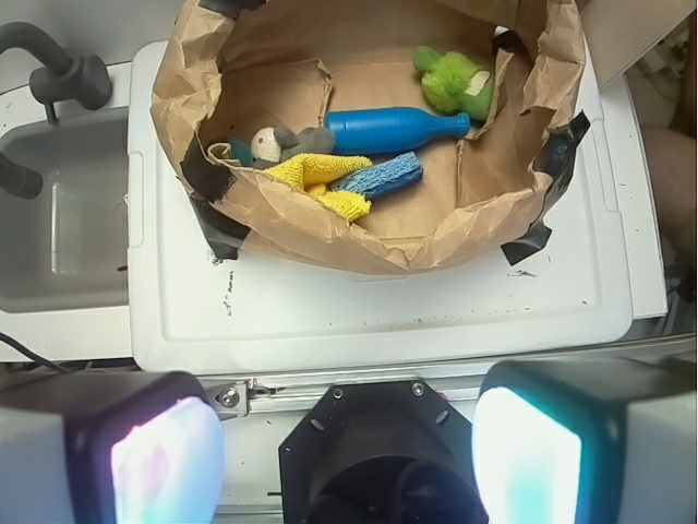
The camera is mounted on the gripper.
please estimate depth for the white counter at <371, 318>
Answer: 28.6 centimetres
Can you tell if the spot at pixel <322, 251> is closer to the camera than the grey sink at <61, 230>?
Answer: Yes
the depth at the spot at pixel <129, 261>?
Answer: 30.1 centimetres
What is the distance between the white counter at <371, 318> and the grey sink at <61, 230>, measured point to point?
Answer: 32.6 centimetres
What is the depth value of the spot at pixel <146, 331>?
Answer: 29.3 centimetres
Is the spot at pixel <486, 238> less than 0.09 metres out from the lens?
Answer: No
